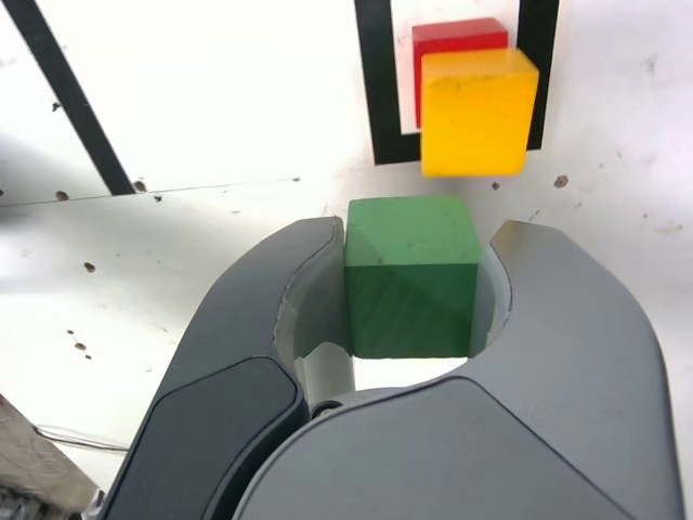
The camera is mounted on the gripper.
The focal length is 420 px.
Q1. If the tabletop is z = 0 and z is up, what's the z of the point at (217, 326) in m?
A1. It's 0.190 m up.

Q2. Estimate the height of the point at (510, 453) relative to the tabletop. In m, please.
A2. It's 0.216 m up.

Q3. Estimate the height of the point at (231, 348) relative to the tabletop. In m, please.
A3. Its height is 0.196 m.

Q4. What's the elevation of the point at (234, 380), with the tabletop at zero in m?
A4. It's 0.203 m up.

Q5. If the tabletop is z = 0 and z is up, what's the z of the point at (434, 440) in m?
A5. It's 0.215 m up.

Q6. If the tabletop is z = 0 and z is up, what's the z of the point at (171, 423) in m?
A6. It's 0.212 m up.

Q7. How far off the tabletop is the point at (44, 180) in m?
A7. It's 0.000 m up.

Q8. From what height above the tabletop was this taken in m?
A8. The camera is at 0.245 m.

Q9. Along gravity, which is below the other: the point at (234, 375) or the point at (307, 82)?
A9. The point at (307, 82) is lower.

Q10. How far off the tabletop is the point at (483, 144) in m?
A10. It's 0.081 m up.

